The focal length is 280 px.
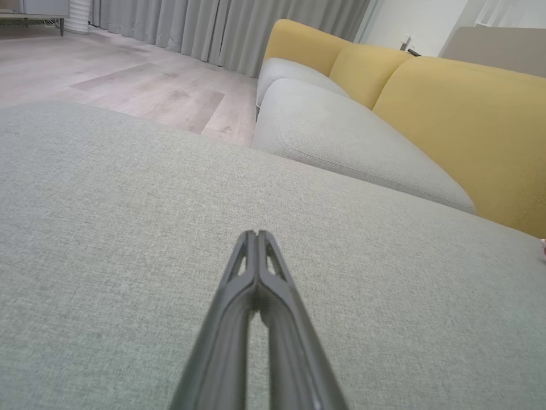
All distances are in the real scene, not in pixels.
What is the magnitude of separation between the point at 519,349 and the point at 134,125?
0.469 m

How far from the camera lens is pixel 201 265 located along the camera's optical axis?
188 mm

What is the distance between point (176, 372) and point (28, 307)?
0.277 ft

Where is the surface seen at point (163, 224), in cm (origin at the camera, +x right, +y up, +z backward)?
(-8.4, -1.5, -20.8)

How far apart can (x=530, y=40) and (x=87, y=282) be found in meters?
1.673

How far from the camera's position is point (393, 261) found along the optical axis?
263 mm

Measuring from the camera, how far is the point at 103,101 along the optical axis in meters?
1.348

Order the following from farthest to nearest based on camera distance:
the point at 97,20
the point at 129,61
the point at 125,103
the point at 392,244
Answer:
1. the point at 97,20
2. the point at 129,61
3. the point at 125,103
4. the point at 392,244

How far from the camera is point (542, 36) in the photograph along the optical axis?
1092mm

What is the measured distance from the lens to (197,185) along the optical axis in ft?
0.882

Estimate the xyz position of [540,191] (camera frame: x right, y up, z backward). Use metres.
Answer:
(0.630, 0.033, -0.669)

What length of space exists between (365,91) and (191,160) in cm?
168.8

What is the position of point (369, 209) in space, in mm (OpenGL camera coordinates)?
(117, -5, -344)

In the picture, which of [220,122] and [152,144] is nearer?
[152,144]

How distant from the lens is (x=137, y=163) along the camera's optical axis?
0.272 m

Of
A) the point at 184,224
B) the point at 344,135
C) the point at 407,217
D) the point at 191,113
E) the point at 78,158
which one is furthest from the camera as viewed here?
the point at 191,113

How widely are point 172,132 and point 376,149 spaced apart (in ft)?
1.727

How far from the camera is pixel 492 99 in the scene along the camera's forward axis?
0.868 meters

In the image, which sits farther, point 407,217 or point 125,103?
point 125,103

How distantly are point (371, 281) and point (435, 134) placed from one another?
1021 mm

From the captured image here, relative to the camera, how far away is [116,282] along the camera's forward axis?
15.7 cm

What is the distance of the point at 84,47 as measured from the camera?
210.6 centimetres
